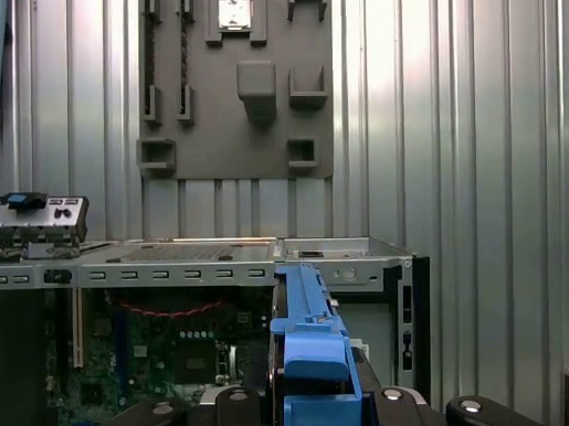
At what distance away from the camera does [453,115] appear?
0.477 m

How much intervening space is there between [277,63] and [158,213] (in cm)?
20.8

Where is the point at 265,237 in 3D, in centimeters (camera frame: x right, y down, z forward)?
(-2.0, 2.6, 47.1)

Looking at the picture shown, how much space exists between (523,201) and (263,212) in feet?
0.946

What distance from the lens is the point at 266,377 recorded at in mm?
127

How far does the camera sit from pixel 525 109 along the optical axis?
0.477m

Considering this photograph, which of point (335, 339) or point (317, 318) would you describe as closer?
point (335, 339)

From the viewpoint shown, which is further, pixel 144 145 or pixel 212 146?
pixel 212 146

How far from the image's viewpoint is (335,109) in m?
0.475

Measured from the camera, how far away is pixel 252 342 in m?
0.461

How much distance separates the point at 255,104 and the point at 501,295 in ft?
1.120

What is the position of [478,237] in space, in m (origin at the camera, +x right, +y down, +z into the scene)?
(0.215, 0.027, 0.481)

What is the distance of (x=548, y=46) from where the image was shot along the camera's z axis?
0.475 metres

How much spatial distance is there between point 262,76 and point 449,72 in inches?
9.97

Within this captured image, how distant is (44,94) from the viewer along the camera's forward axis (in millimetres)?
472

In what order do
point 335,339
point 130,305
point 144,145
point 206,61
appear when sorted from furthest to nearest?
1. point 206,61
2. point 144,145
3. point 130,305
4. point 335,339

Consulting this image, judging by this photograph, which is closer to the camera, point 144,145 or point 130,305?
point 130,305

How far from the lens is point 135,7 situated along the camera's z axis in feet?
1.539

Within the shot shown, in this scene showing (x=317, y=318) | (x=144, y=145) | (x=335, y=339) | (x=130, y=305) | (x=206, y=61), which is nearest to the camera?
(x=335, y=339)

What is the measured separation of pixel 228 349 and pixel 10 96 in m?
0.362

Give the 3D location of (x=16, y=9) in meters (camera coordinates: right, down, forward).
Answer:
(-0.293, -0.222, 0.467)

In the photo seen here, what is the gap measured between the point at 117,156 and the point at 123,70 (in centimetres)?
9.4

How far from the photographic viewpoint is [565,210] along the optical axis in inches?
18.94
